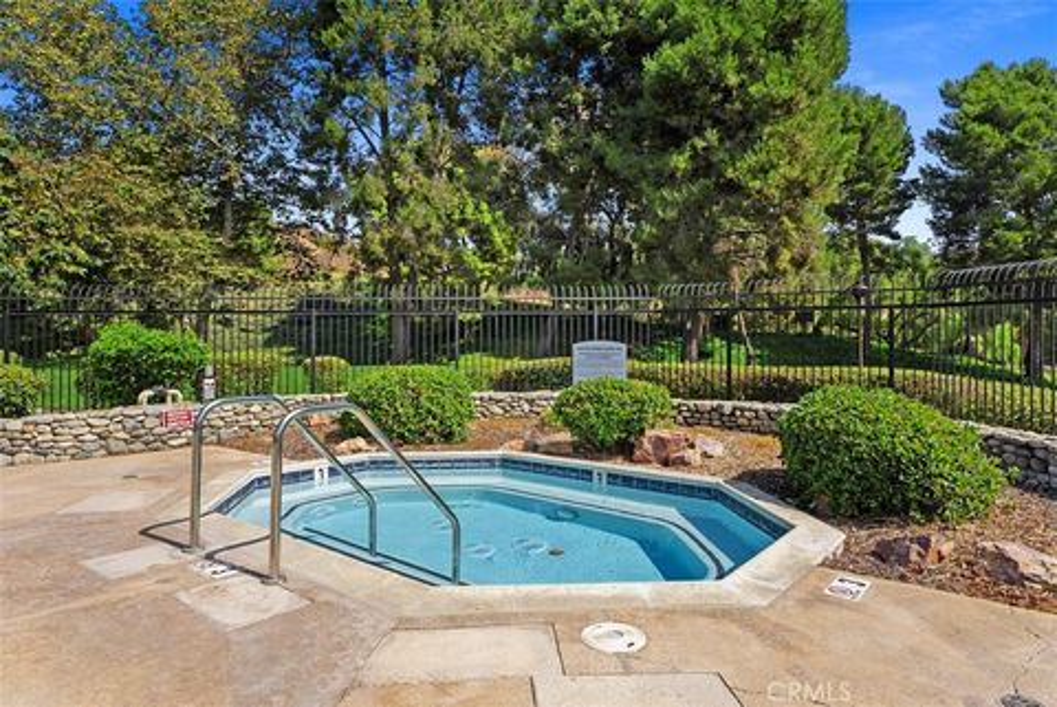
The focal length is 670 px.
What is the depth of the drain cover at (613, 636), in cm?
350.4
